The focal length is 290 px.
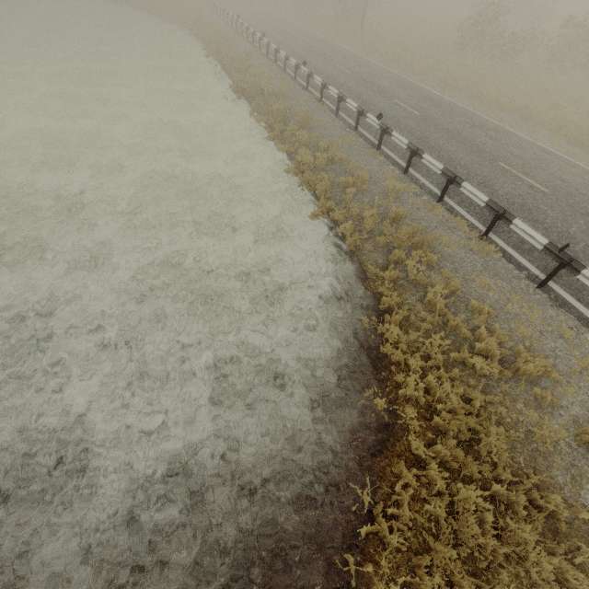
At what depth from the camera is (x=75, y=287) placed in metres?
7.46

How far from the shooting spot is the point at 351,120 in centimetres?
1406

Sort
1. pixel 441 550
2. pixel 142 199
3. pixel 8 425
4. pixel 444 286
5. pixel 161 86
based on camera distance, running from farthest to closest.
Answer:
pixel 161 86 → pixel 142 199 → pixel 444 286 → pixel 8 425 → pixel 441 550

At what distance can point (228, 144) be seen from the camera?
13.6 m

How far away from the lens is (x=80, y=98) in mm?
16344

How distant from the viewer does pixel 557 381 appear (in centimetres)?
586

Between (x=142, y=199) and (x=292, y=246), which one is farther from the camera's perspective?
(x=142, y=199)

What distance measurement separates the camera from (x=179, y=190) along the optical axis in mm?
10766

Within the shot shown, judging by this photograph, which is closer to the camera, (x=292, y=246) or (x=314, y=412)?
(x=314, y=412)

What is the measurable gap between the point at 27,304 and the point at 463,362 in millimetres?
10006

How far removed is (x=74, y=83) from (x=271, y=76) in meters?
12.1

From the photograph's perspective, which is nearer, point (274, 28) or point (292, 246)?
point (292, 246)

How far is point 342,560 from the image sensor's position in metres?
4.15

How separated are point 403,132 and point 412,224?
6.93 meters

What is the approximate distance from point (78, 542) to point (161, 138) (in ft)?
47.7

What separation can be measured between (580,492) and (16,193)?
1652 cm

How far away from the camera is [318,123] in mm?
13930

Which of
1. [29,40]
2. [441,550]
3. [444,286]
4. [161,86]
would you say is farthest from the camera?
[29,40]

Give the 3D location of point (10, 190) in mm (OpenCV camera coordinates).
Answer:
(-9882, -3604, 10250)

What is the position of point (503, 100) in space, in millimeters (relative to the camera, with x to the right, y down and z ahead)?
(11708, -10833, 16469)

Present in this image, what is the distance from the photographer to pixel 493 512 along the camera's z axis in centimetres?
457
